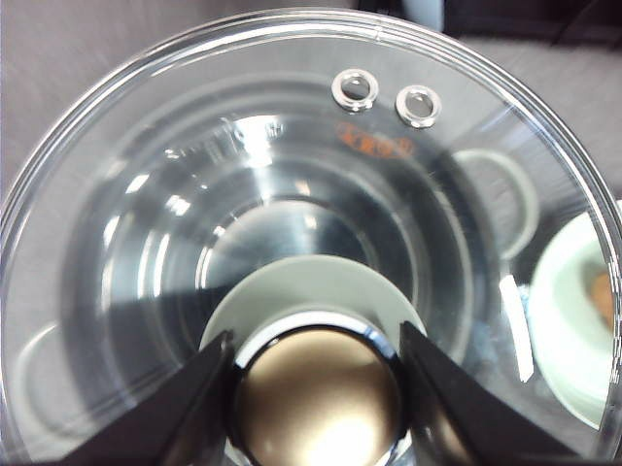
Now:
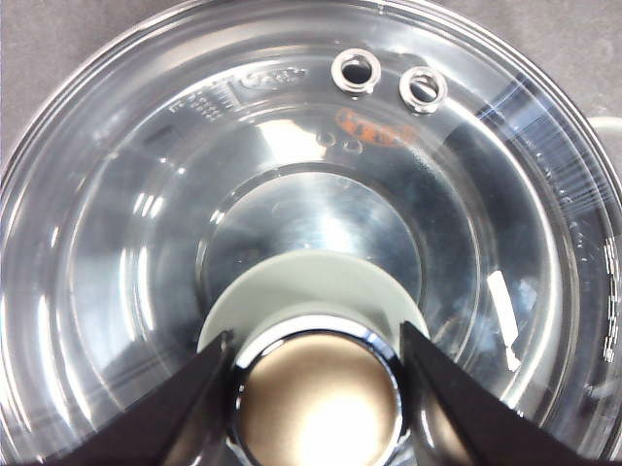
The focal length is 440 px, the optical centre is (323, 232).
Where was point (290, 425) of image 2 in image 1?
moved
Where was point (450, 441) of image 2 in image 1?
on the gripper
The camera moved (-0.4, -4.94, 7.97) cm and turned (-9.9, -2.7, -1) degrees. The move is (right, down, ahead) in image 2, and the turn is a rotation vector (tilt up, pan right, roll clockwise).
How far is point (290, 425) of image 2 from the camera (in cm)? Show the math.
In image 1: it moved, so can't triangulate
Estimated depth ≈ 7.7 cm
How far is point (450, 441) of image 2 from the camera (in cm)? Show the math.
In image 1: it moves with the camera, so can't triangulate
Estimated depth ≈ 6.7 cm
